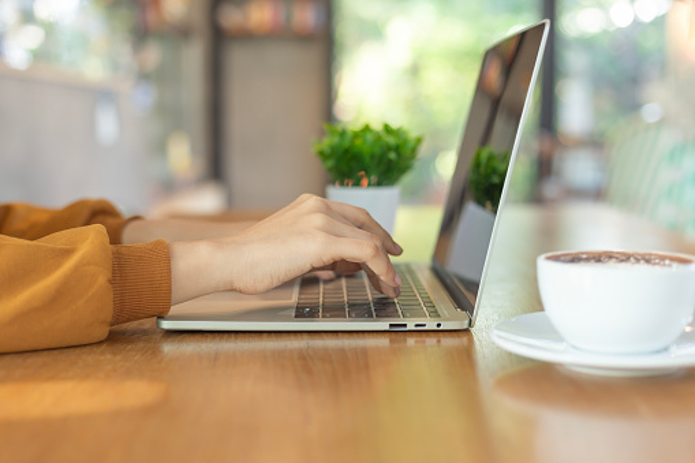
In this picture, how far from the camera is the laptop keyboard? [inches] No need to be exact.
~35 in

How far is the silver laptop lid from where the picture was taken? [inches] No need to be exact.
~36 in

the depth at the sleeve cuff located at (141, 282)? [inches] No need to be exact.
~32 in

